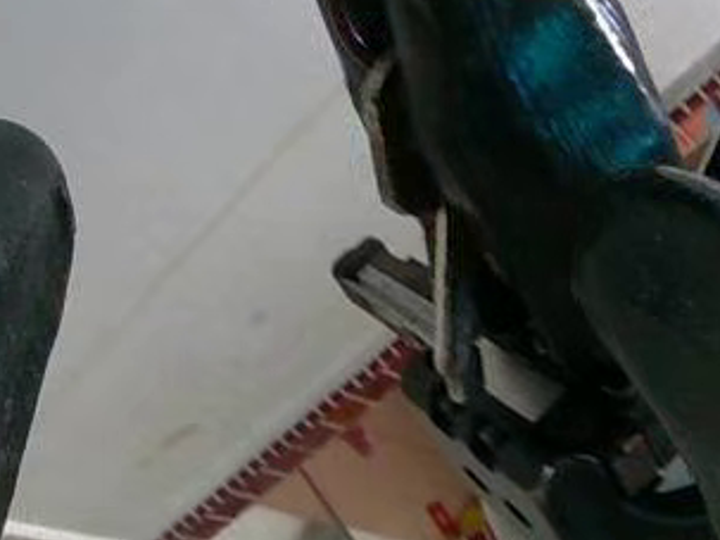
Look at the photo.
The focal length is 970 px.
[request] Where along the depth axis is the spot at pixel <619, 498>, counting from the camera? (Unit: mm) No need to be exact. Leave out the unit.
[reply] 135
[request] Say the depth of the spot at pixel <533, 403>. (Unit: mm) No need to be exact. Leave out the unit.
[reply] 138
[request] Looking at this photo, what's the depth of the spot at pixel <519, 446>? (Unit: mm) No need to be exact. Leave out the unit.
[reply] 134
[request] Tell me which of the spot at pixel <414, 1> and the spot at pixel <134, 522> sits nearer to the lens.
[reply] spot at pixel <414, 1>
